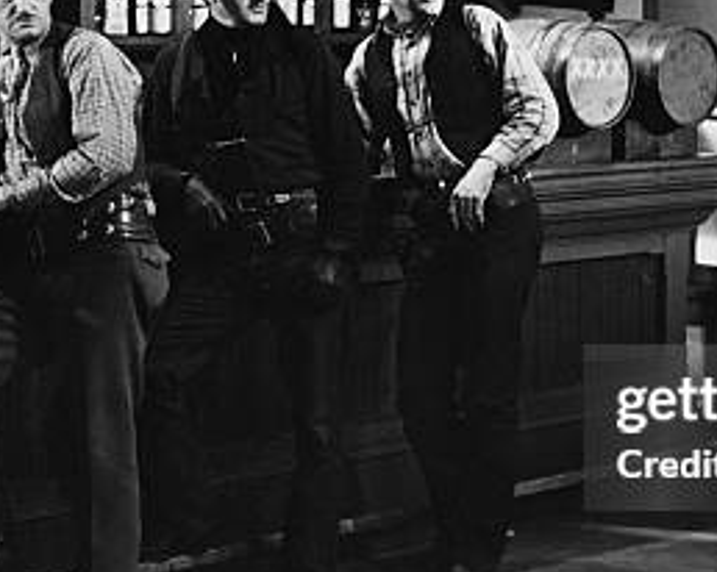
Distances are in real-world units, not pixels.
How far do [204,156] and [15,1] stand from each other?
0.56 m

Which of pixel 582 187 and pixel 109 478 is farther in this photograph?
pixel 582 187

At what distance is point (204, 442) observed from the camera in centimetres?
508

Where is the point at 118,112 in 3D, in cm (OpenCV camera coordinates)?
(-45, -32, 437)

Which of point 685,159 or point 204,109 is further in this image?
point 685,159

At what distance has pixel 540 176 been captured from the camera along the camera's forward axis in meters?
5.61

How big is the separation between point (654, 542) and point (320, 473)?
103 cm

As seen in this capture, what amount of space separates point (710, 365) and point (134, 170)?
1.65m

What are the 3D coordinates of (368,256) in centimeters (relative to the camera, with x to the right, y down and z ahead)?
(2, -7, 527)

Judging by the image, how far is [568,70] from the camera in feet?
19.0

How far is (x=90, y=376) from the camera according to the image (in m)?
4.44

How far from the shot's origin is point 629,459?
484 centimetres

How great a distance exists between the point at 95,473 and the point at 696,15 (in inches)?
114

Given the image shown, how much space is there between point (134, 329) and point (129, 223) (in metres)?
0.20

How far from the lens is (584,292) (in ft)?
19.3

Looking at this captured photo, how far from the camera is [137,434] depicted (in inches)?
187

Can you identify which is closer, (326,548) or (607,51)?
(326,548)

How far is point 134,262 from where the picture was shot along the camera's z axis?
4.46m

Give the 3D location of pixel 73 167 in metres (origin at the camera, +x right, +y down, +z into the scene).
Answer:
(-0.53, -0.22, 4.33)

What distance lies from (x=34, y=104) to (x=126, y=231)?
30 cm

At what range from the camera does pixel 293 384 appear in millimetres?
4830
